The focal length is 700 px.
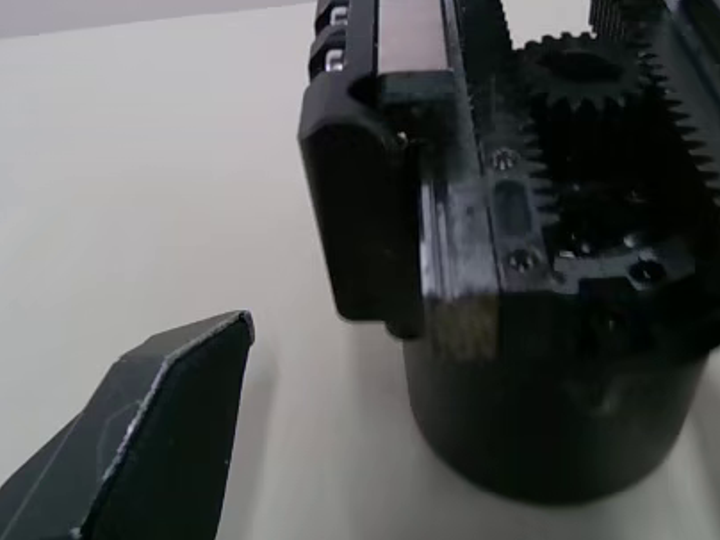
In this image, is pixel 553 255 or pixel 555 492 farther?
pixel 555 492

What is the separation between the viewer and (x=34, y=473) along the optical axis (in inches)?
2.64

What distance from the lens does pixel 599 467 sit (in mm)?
89

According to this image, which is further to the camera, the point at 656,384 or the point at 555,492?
the point at 555,492

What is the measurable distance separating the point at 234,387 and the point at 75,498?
3.7cm

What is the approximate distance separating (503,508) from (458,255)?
0.183 feet

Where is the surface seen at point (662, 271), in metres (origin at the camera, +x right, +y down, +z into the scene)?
(0.028, 0.000, 0.062)

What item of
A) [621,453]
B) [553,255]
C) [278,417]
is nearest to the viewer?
[553,255]

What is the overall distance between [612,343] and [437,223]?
0.021 m

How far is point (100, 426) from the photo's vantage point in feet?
0.230

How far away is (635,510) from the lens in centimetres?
9.4

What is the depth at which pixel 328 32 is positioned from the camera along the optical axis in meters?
0.075

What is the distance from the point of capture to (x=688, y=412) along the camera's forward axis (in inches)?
3.97

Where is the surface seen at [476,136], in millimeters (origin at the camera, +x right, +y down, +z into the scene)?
(11, -13, 67)

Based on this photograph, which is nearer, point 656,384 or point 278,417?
point 656,384

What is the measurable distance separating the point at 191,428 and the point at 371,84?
0.043 m

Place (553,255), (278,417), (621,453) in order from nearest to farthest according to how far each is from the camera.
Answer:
(553,255) < (621,453) < (278,417)

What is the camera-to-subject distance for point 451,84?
6.6 centimetres

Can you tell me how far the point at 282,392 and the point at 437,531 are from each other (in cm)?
3.6

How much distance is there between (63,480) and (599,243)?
56mm

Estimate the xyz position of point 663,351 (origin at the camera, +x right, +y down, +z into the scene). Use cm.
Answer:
(2.9, 0.8, 6.5)

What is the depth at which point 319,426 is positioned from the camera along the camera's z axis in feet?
0.371

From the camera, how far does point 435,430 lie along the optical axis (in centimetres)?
10.2
